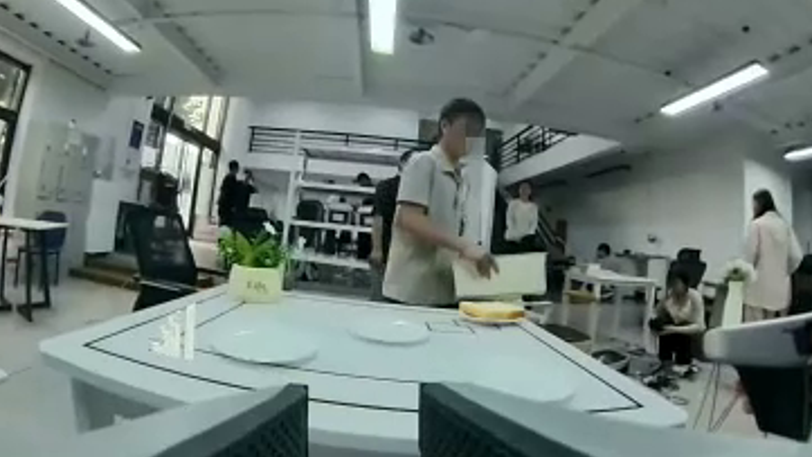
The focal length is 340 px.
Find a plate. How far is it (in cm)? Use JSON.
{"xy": [253, 345], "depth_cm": 45.2}
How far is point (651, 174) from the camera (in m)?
4.40
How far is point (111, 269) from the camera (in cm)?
380.9
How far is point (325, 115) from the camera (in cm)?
476.0
